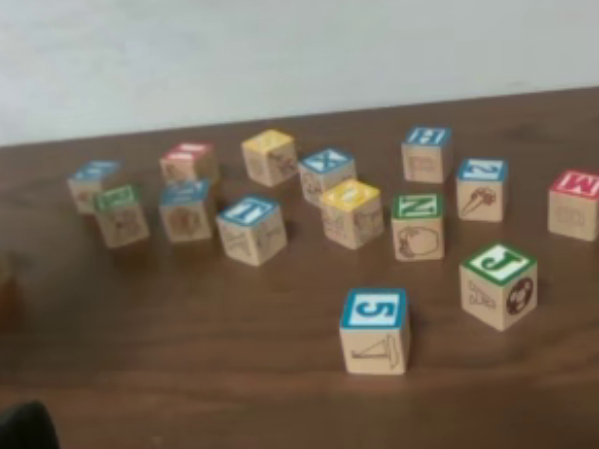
Q: In this image, is the yellow-topped cube at 268,151 narrower than 0.027 meters?
A: no
Q: Need depth of the yellow-topped cube at 268,151 from the camera. Report lengths in metres.
A: Maybe 0.497 meters.
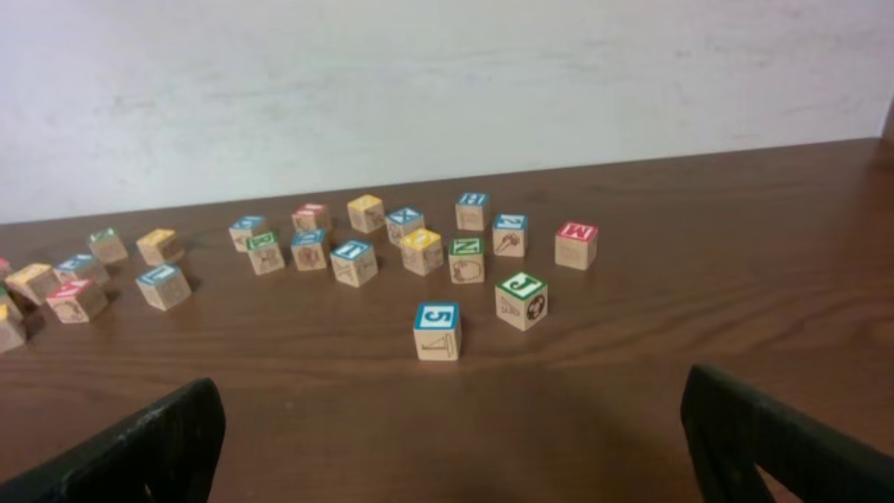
Q: Need depth of the yellow-topped cube at 421,243 from the camera. Report lengths in metres.
A: Maybe 0.423 meters.
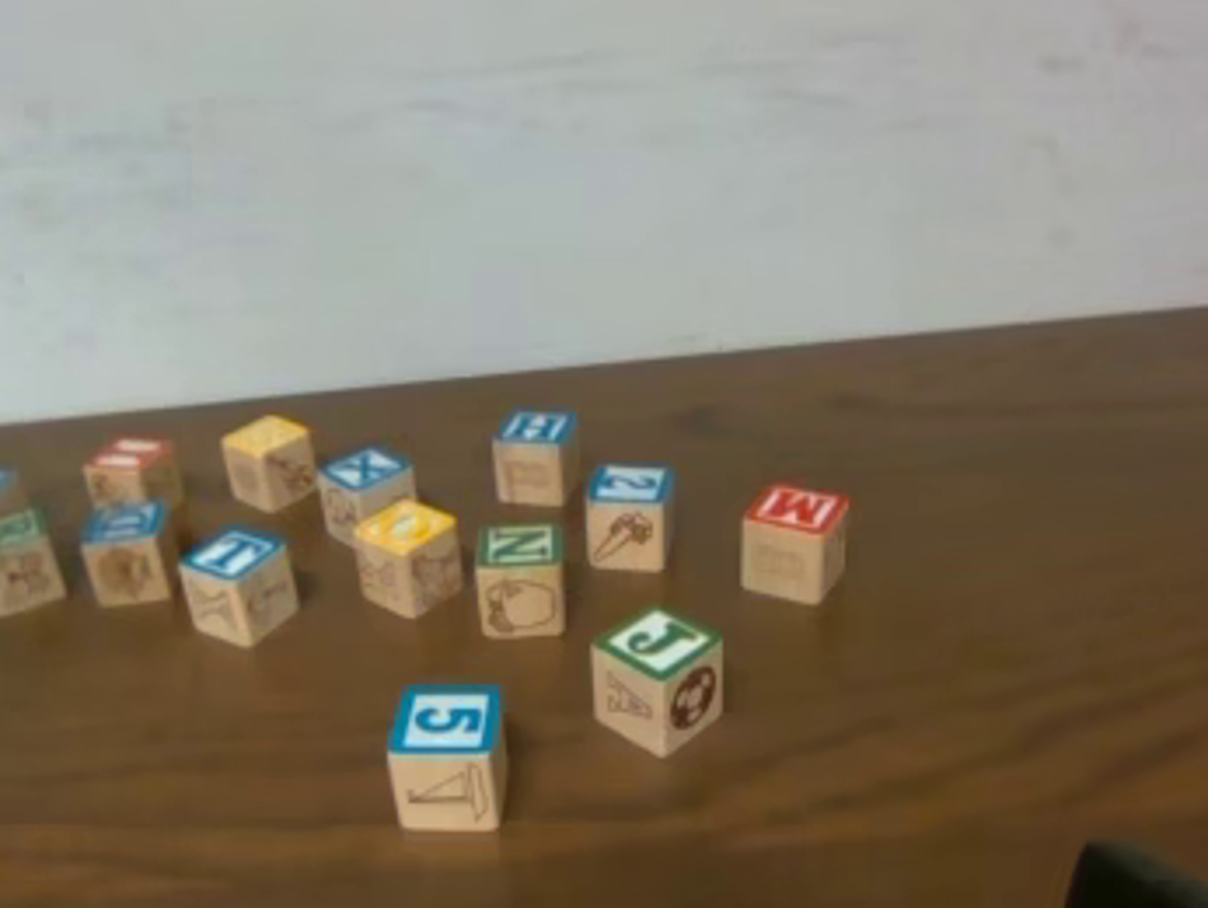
Q: Need depth of the yellow-topped cube at 267,452 from the camera. Report lengths in metres.
A: Maybe 0.496 meters.
